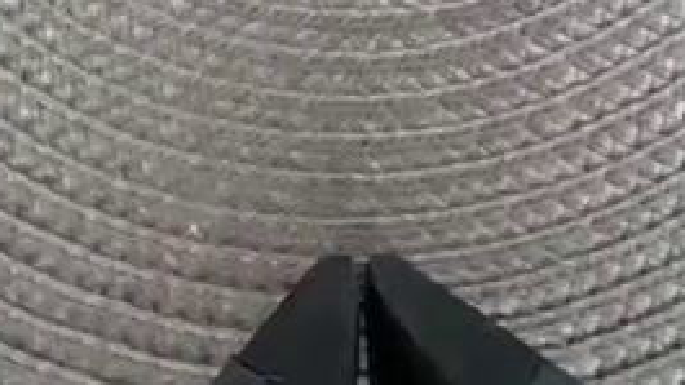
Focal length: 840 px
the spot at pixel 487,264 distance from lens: 111 mm
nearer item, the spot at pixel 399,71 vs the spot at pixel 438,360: the spot at pixel 438,360
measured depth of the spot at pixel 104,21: 106 mm
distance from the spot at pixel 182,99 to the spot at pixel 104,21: 15 mm
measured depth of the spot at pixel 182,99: 107 mm
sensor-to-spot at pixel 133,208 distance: 108 mm
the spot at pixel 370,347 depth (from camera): 90 mm
